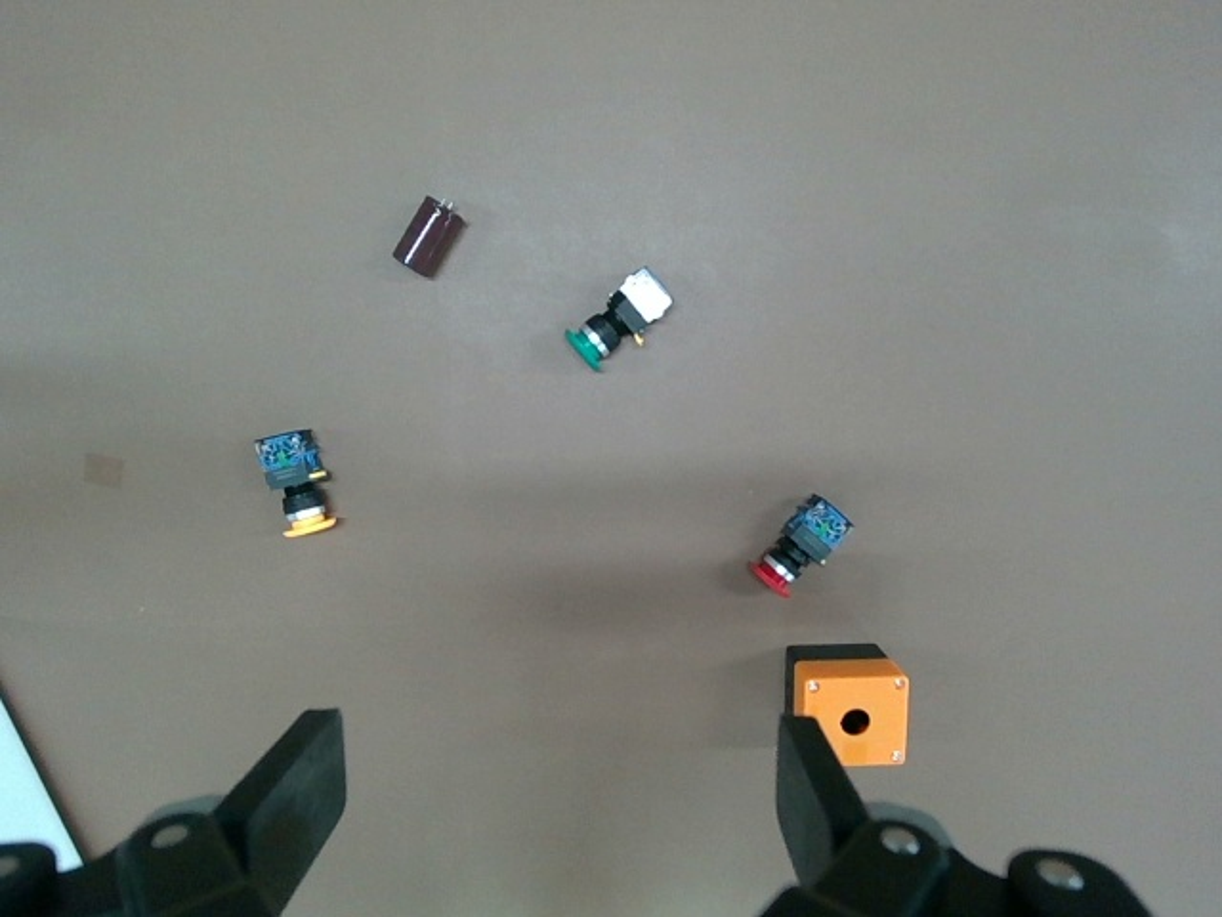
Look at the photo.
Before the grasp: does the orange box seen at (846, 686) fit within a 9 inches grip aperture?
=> yes
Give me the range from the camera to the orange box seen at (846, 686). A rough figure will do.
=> approximately 0.54 meters
